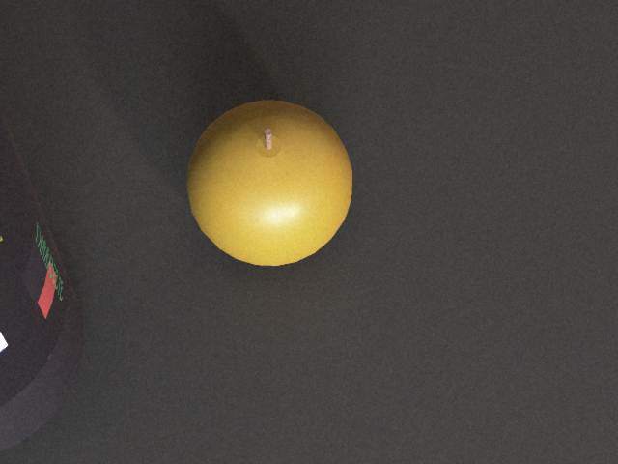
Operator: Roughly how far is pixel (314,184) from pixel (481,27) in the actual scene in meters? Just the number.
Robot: 0.129
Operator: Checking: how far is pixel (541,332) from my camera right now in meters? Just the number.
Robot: 0.478
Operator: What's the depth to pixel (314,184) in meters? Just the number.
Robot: 0.446
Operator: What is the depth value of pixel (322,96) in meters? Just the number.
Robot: 0.518
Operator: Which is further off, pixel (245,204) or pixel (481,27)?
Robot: pixel (481,27)
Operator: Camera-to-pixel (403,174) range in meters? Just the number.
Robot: 0.504
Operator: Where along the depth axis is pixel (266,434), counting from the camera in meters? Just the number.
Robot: 0.460
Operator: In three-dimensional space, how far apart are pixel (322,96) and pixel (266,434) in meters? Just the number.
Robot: 0.140
